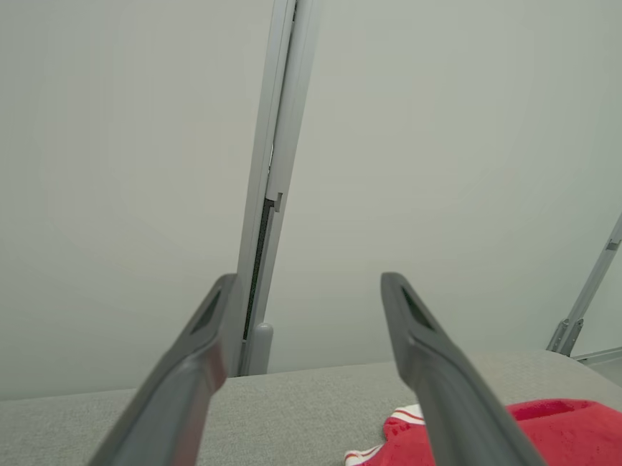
(1) Along the viewing direction, how far away is the garment near (x=585, y=451)?
Solution: About 200 millimeters
(2) i need the depth for the surface at (x=52, y=285)
Solution: About 524 millimeters
(3) Work out how far the surface at (x=592, y=387) is from the camera's viewpoint.
Solution: About 480 millimeters
(4) Would you say the surface at (x=158, y=52) is behind the surface at (x=591, y=20), depth-wise, from the camera's view? (yes/no)
Solution: No
(5) Need depth of the surface at (x=433, y=204) from the camera.
Solution: About 728 millimeters
(6) Please report the distance between the lens and the surface at (x=621, y=341).
Solution: About 1281 millimeters
(7) In this picture, how far from the camera is the surface at (x=344, y=327)?
Solution: About 762 millimeters
